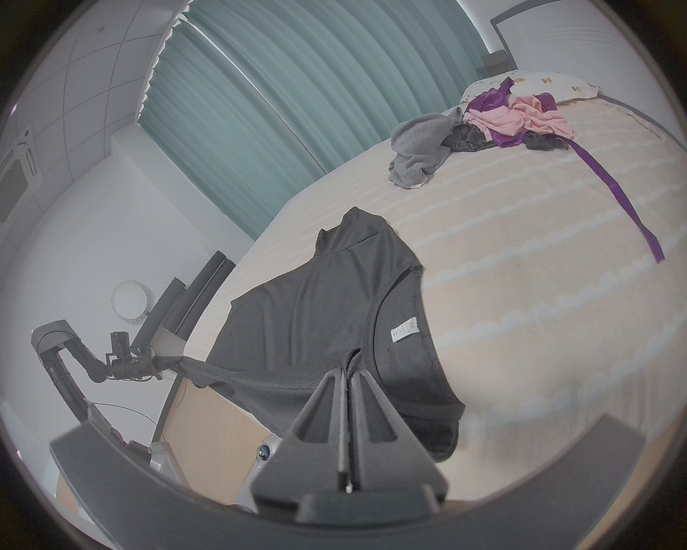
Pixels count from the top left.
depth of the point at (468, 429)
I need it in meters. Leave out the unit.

0.101

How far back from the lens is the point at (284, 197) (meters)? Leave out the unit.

2.008

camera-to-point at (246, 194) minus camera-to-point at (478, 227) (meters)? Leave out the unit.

1.845

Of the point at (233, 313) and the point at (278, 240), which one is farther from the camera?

point at (278, 240)

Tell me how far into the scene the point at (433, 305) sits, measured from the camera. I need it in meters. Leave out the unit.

0.195

